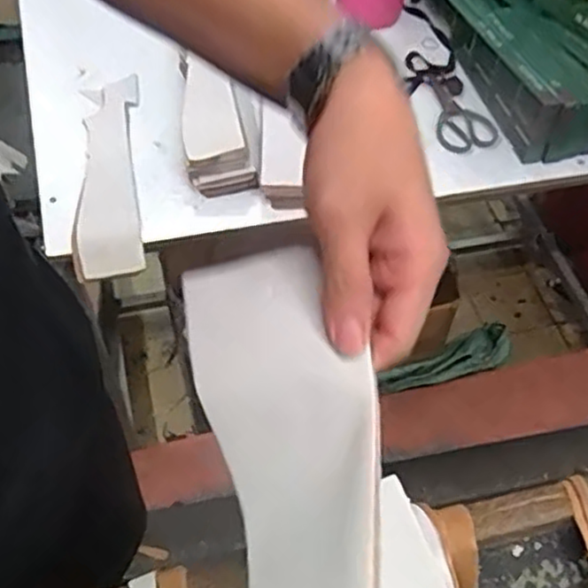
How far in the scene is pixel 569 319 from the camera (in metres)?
1.873

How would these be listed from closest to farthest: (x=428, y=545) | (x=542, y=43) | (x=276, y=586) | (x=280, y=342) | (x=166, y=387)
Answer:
(x=276, y=586) < (x=280, y=342) < (x=428, y=545) < (x=542, y=43) < (x=166, y=387)

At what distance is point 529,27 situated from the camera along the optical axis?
135.5 centimetres

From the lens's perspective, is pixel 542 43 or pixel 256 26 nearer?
pixel 256 26

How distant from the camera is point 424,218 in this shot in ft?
1.076

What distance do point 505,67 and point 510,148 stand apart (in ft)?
0.480

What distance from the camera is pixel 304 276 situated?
34.1cm

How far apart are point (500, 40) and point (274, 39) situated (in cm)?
102.2

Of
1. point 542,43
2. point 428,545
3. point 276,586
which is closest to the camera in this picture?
point 276,586

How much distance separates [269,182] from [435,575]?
0.766 metres

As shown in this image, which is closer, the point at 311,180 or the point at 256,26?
the point at 311,180

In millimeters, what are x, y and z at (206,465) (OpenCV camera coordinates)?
(-198, 394, 1568)

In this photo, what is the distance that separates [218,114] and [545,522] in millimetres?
827

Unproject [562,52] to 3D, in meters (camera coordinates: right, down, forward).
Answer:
(0.474, -0.416, 1.270)

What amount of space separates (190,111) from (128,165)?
0.137 meters

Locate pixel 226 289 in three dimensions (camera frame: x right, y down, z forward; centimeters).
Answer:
(-3.3, -0.1, 35.6)

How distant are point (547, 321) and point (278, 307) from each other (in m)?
1.739

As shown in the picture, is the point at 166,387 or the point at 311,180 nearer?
the point at 311,180

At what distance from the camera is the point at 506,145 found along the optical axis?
122.3 centimetres

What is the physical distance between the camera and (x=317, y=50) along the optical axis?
35.0 centimetres

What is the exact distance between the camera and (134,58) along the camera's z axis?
4.368 feet

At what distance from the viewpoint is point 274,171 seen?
3.592ft

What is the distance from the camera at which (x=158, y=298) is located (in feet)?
5.872
